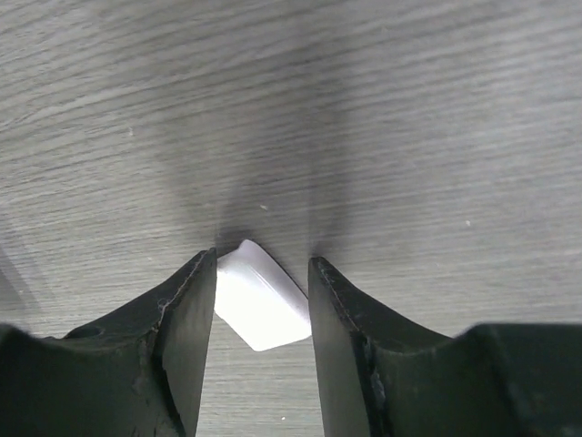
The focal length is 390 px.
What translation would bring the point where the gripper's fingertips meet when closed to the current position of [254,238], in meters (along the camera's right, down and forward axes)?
(-0.003, -0.010, 0.002)

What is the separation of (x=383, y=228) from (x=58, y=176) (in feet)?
0.407

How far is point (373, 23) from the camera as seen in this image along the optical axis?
4.31 inches

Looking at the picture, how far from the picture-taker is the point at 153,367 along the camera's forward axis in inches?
2.75

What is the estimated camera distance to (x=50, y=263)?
170 millimetres

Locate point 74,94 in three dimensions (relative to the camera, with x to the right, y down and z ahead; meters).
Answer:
(-0.074, -0.042, 0.129)

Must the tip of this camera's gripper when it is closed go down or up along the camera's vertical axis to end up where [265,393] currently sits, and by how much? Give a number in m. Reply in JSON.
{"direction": "down", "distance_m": 0.071}

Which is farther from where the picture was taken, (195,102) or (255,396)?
(255,396)

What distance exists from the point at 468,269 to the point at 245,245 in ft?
0.272

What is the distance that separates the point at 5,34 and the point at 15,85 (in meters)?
0.016

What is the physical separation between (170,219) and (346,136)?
0.242 ft

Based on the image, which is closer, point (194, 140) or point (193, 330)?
point (193, 330)

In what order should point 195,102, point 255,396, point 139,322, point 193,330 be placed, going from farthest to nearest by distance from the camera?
point 255,396 → point 195,102 → point 193,330 → point 139,322

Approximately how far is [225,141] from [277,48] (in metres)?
0.034

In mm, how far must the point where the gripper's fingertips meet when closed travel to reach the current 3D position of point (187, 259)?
32

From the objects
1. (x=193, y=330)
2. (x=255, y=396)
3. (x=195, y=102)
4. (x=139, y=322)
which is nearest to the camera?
(x=139, y=322)

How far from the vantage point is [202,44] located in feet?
0.383

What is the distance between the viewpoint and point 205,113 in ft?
0.418

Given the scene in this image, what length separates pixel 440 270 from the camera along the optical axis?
14.8 centimetres

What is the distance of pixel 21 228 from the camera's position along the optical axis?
0.532ft

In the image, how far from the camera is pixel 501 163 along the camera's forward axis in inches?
4.93

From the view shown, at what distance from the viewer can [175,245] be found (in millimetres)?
157

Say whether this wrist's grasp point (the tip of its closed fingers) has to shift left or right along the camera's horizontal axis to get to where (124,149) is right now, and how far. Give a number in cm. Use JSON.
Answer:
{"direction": "left", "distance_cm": 4.8}

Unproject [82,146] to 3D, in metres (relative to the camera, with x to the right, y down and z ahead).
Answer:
(-0.076, -0.026, 0.139)

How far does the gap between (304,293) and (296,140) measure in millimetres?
65

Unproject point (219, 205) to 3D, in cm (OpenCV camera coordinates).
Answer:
(-2.7, -0.5, 14.5)
